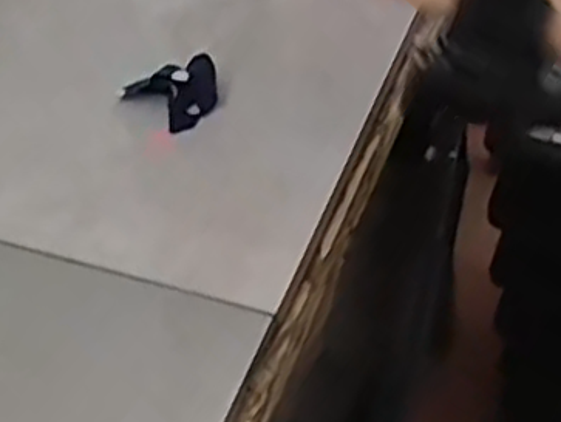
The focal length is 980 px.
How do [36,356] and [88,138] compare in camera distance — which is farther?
[88,138]

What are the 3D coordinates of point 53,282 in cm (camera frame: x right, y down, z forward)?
(-9.2, 2.9, 40.6)

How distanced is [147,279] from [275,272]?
0.053 m

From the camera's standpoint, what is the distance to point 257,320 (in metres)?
0.379

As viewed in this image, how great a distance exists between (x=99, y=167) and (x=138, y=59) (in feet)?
0.201

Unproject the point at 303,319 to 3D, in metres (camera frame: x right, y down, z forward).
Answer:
(0.009, 0.043, 0.385)

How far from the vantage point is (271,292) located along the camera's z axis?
1.264ft

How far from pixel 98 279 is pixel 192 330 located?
0.049 meters

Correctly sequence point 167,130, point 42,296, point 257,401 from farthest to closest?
point 167,130
point 42,296
point 257,401

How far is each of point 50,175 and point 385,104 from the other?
0.154 metres

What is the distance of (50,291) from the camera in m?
0.403

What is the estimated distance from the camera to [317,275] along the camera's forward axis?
0.398m

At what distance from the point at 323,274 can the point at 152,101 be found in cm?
12.2

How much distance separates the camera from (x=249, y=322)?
1.246 feet

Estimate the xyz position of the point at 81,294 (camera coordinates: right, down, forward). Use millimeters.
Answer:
(-80, 34, 401)

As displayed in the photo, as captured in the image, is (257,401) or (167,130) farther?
(167,130)

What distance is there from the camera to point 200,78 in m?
0.443

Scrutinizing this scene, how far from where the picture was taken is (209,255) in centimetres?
40.1

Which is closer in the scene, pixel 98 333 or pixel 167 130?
pixel 98 333

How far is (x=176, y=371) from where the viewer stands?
1.221 feet

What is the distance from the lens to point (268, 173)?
1.388 feet

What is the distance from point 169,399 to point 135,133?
5.31 inches

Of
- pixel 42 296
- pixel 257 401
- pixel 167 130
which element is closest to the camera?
pixel 257 401
